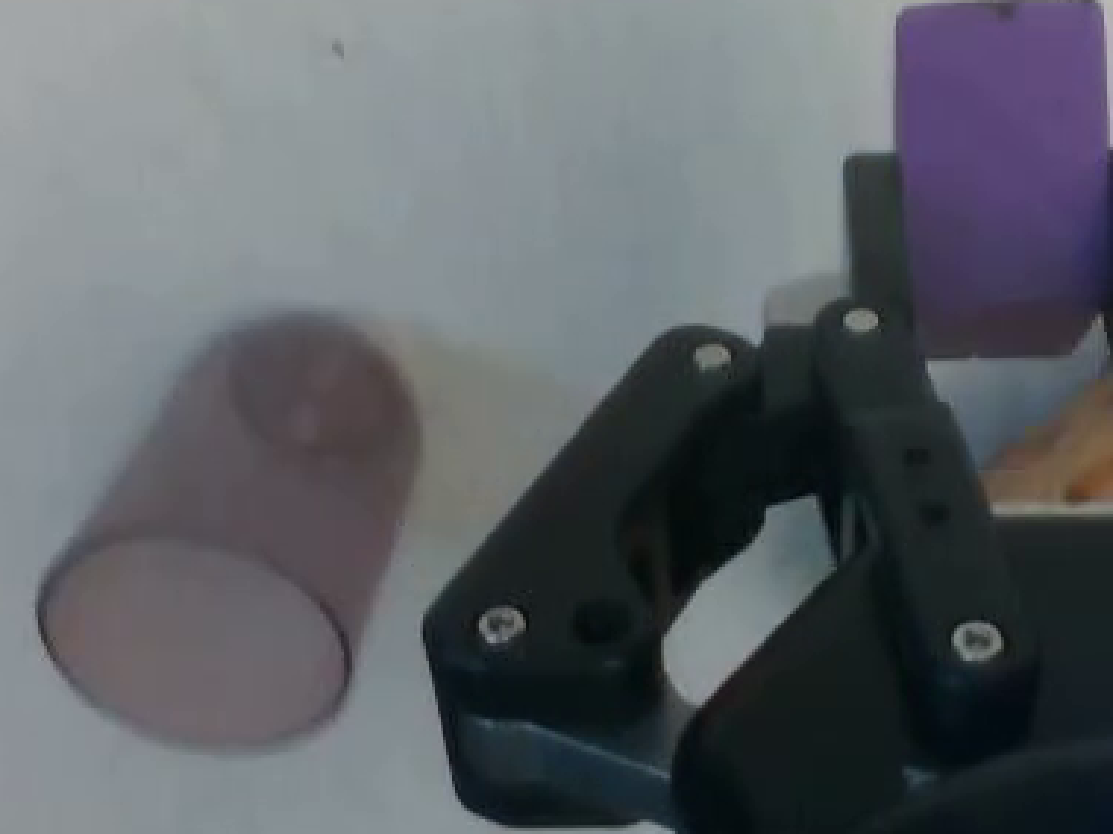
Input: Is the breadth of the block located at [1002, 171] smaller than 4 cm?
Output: yes
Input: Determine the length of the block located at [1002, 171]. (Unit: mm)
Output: approximately 43 mm
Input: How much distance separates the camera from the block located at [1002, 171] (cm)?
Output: approximately 21.3 cm
